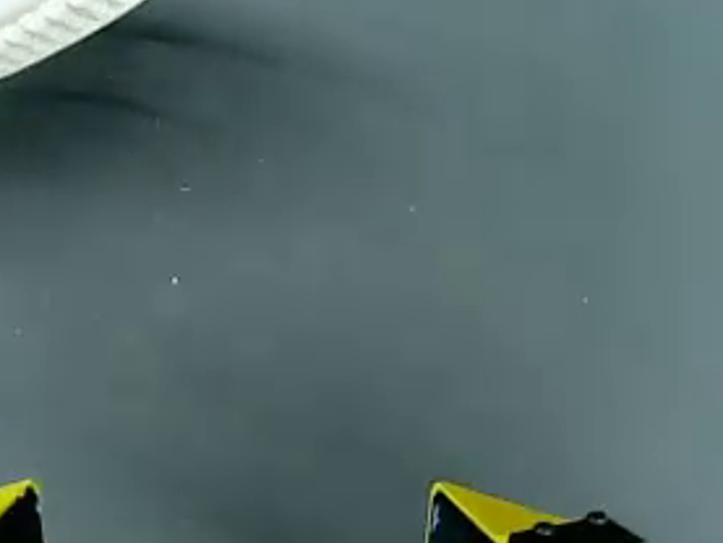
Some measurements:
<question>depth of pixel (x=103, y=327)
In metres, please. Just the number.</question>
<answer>0.219</answer>
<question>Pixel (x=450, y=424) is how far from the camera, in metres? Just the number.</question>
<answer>0.222</answer>
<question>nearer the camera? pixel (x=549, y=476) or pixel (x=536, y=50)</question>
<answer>pixel (x=549, y=476)</answer>
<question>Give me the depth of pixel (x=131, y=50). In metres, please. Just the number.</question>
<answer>0.262</answer>
